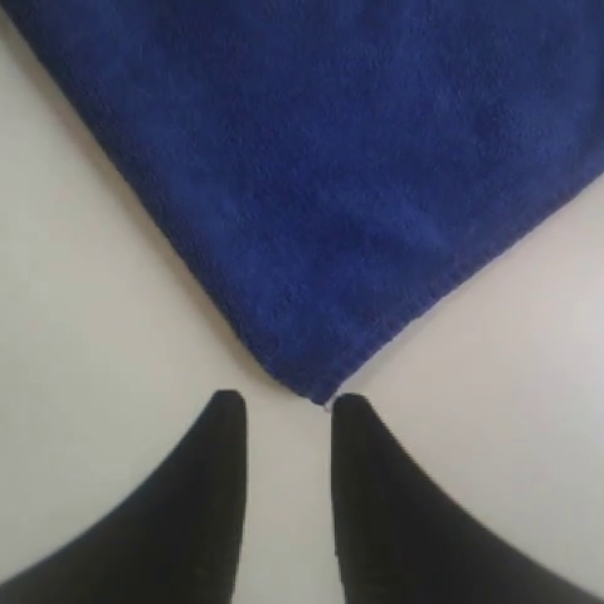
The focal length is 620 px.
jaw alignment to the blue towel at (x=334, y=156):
Right by 0.016 m and up by 0.037 m.
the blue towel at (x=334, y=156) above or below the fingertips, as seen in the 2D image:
Above.
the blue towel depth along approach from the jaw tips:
0.104 m.
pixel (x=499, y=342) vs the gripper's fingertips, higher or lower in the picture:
Higher.
